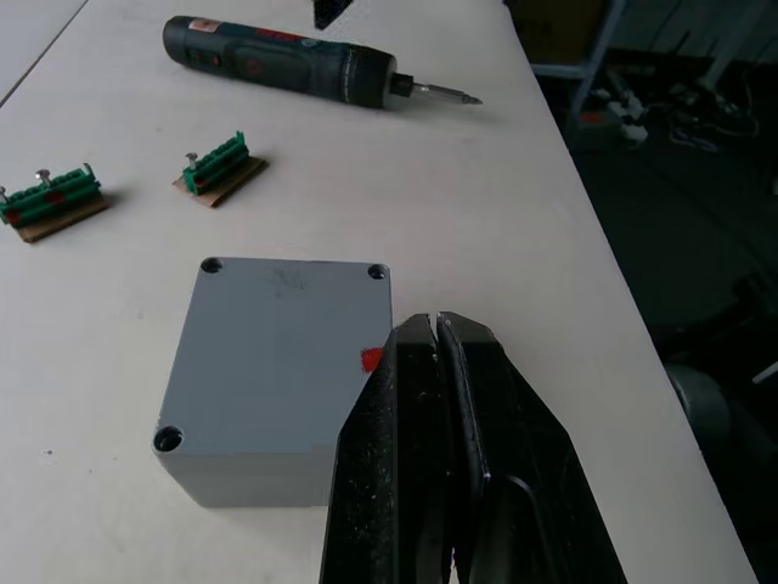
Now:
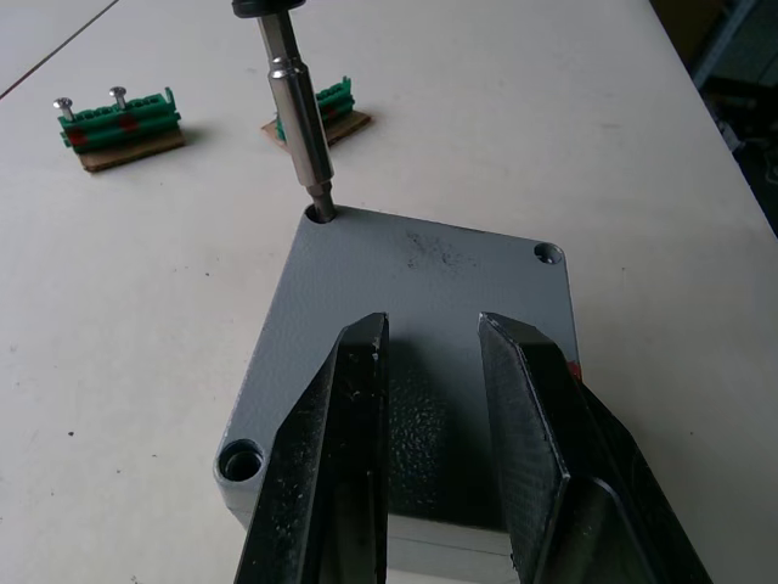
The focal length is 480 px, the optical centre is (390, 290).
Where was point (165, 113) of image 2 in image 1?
[87, 184]
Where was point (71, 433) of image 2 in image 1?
[48, 453]
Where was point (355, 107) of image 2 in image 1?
[251, 154]
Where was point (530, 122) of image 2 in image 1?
[401, 147]
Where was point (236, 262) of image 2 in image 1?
[163, 302]
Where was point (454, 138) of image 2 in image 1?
[336, 170]
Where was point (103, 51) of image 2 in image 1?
[21, 128]
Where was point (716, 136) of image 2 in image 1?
[557, 139]
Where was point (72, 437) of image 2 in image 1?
[50, 455]
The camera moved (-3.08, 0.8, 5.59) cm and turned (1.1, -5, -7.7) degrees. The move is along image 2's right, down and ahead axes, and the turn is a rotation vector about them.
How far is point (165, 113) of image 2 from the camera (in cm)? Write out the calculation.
In image 1: (87, 184)
Lens distortion: small
Without the rotation = (87, 184) rotated by (-1.1, 5, 7.7) degrees = (159, 164)
Shift in y = 164 - 113 = 51 px
Pixels from centre = 164 - 290 = -126 px
Depth = (focal length * move down - pixels from centre * move ahead) / shift = (480 * 0.8 - (-126) * 5.59) / 51 = (384 - (-704.34)) / 51 = 1088.34 / 51 = 21.3 cm
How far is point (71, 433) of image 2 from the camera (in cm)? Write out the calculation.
In image 1: (48, 453)
Lens distortion: small
Without the rotation = (48, 453) rotated by (-1.1, 5, 7.7) degrees = (88, 411)
Shift in y = 411 - 433 = -22 px
Pixels from centre = 411 - 290 = 121 px
Depth = (focal length * move down - pixels from centre * move ahead) / shift = (480 * 0.8 - 121 * 5.59) / (-22) = (384 - 676.39) / (-22) = -292.39 / (-22) = 13.3 cm
